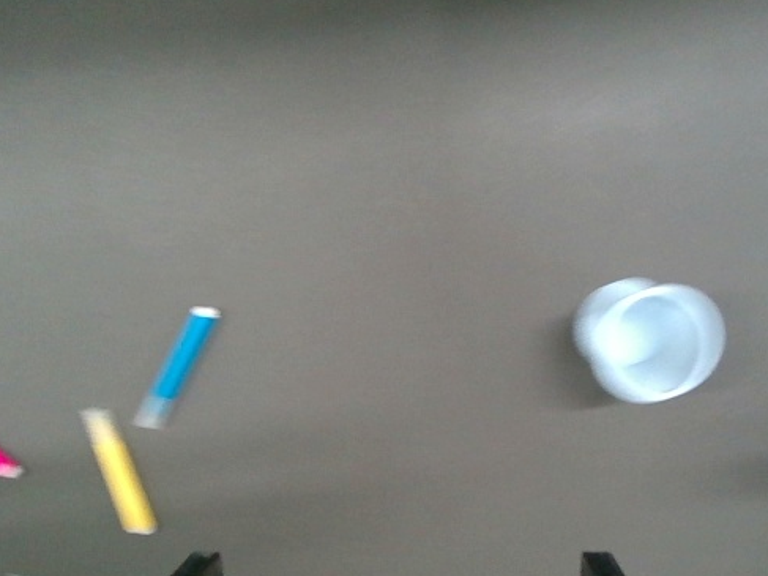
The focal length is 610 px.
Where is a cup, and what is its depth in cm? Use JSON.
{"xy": [648, 336], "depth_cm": 55.2}
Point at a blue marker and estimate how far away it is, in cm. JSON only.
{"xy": [158, 404], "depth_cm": 58.8}
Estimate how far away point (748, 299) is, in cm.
55.6
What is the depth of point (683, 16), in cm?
50.6
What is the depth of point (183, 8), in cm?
51.2
